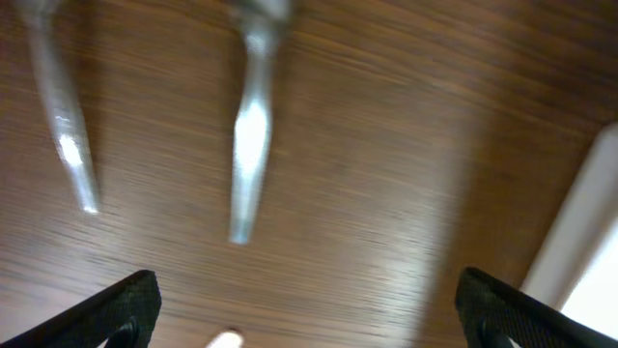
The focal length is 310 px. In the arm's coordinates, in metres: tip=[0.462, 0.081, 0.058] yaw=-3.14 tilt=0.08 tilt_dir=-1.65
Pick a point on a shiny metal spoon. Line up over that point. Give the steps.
Shiny metal spoon: pixel (263, 15)
Where the gripper would land: (307, 194)
Error right in the image ~ -0.019 m
Error up in the image ~ 0.079 m
Image right, in the arm's axes = (cos(yaw), sin(yaw)) = (cos(-3.14), sin(-3.14)) = (-1.000, -0.002)
Image up, in the arm's axes = (-sin(yaw), cos(yaw)) = (0.002, -1.000)
Move = error right * image right + error up * image up = -0.019 * (-1.000, -0.002) + 0.079 * (0.002, -1.000) = (0.019, -0.079) m
New position = tip + move = (0.462, 0.081) + (0.019, -0.079) = (0.481, 0.002) m
Distance to move = sqrt(0.019**2 + (-0.079)**2) = 0.081 m
Lined up to begin with (within 0.02 m)? 0.081 >= 0.02, so no
